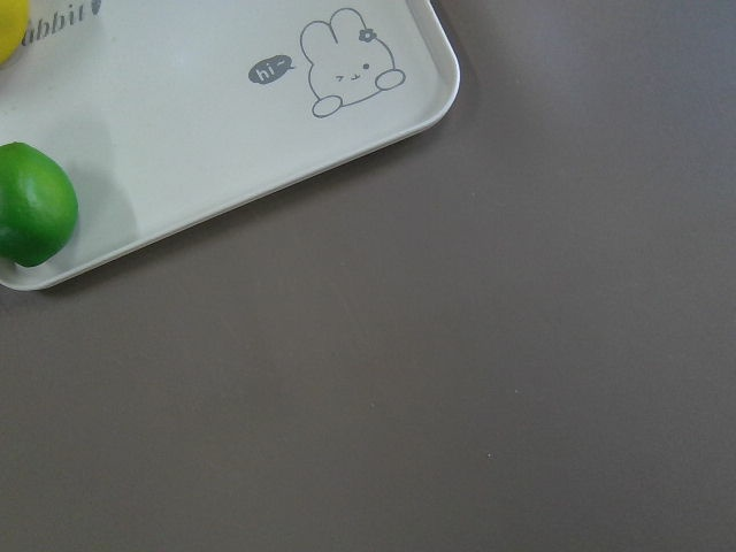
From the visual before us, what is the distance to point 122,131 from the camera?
334 mm

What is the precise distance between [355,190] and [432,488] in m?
0.17

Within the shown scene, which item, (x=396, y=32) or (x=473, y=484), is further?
(x=396, y=32)

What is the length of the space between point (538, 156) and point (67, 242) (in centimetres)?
27.9

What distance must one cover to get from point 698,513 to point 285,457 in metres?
0.22

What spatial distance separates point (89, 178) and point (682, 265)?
35.1cm

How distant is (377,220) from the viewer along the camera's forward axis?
1.022 ft

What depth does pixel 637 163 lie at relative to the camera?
0.30 metres

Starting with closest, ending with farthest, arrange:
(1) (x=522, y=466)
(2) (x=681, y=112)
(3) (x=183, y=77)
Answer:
(1) (x=522, y=466) → (2) (x=681, y=112) → (3) (x=183, y=77)

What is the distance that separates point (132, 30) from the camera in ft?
1.13

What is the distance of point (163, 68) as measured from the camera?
338 mm

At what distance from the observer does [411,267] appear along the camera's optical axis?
12.01 inches

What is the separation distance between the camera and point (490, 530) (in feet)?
0.92

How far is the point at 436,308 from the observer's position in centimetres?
30.0

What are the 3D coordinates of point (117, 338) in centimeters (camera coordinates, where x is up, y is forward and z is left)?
(-3.5, 31.5, 14.8)

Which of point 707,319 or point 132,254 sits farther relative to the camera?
point 132,254

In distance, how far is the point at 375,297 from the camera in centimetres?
30.5

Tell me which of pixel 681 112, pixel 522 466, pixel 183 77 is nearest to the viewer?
pixel 522 466

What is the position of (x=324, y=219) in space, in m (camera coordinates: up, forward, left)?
(0.035, 0.315, 0.026)

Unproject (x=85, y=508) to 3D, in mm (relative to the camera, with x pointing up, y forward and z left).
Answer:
(-130, 302, 160)

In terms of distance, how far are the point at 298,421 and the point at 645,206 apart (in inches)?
8.95

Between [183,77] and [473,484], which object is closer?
[473,484]

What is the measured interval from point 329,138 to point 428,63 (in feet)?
0.24
